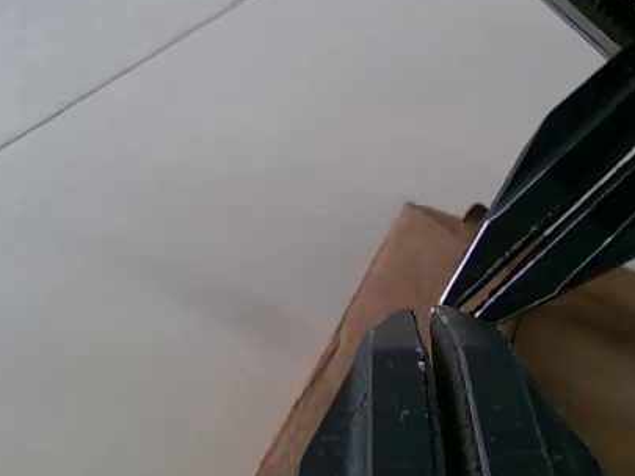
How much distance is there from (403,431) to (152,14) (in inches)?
12.76

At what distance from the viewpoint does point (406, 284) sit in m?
0.120

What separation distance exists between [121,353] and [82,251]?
0.155ft

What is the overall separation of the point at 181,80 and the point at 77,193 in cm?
8.7

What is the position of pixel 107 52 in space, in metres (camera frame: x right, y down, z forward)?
(-0.100, -0.089, 0.309)

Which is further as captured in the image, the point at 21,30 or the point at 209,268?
the point at 21,30

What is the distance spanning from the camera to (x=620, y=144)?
119 mm

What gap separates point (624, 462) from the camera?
10.9cm

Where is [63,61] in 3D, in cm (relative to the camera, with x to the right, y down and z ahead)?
(-11.8, -8.2, 29.9)

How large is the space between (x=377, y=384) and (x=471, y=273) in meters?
0.055

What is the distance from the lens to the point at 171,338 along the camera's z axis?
19.4 cm

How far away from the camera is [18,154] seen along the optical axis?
9.89 inches

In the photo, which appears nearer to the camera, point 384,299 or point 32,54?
point 384,299

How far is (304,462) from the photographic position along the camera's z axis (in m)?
0.063

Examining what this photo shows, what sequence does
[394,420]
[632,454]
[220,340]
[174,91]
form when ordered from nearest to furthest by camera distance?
[394,420] → [632,454] → [220,340] → [174,91]

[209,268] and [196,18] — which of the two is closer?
[209,268]

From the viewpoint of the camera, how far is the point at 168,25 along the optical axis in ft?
1.094

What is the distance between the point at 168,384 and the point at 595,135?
5.25 inches

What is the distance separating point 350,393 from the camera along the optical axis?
0.072 metres

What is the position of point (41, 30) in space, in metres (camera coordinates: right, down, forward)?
(-0.135, -0.101, 0.317)

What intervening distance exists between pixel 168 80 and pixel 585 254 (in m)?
0.232

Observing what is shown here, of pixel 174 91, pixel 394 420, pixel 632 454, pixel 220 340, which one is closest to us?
pixel 394 420

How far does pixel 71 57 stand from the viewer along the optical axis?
30.3cm
